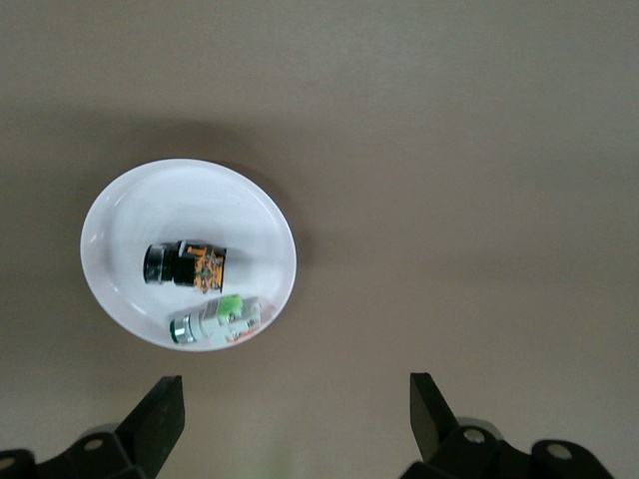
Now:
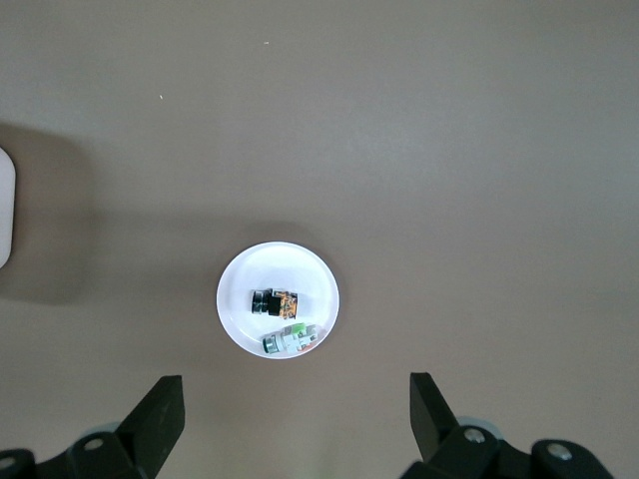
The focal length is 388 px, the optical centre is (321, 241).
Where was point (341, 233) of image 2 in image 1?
[303, 145]
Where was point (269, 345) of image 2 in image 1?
[179, 333]
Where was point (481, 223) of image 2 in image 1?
[537, 137]
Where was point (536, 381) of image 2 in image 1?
[571, 369]
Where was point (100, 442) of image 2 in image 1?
on the gripper
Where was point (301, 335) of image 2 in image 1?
[232, 319]
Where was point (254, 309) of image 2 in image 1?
[148, 277]
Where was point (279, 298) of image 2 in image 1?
[191, 260]
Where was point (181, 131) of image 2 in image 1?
out of view
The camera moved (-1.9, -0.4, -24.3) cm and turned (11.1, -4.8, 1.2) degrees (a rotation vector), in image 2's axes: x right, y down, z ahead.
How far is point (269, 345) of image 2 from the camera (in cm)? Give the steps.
Same point in image 1: (179, 333)
Lens distortion: small
With the camera's turn undone = (179, 333) rotated by (-11.1, 4.8, -1.2) degrees = (209, 416)
Parallax in y = 416 - 345 = 71 px
Pixels from centre = 416 - 241 = 175 px
Depth = (focal length × move down - pixels from centre × move ahead) / parallax = (388 × (-0.4) - 175 × (-24.3)) / 71 = (-155.2 - (-4252.5)) / 71 = 4097.3 / 71 = 57.7 cm
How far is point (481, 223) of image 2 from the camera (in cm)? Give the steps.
Same point in image 1: (537, 137)
Lens distortion: small
With the camera's turn undone = (537, 137) rotated by (-11.1, 4.8, -1.2) degrees = (572, 206)
Parallax in x = 572 - 481 = 91 px
Pixels from centre = 572 - 321 = 251 px
Depth = (focal length × move right - pixels from centre × move ahead) / parallax = (388 × (-1.9) - 251 × (-24.3)) / 91 = (-737.2 - (-6099.3)) / 91 = 5362.1 / 91 = 58.9 cm
